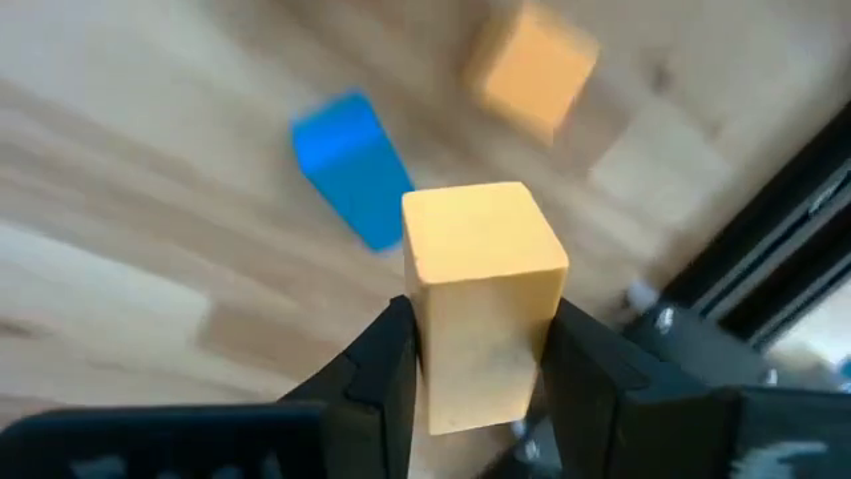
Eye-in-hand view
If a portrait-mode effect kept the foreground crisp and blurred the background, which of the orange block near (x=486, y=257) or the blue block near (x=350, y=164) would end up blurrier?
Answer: the blue block
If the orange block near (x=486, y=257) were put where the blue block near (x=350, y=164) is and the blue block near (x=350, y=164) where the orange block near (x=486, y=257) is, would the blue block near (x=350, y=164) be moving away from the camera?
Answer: no
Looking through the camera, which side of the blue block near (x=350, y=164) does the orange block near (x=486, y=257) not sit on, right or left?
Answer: left
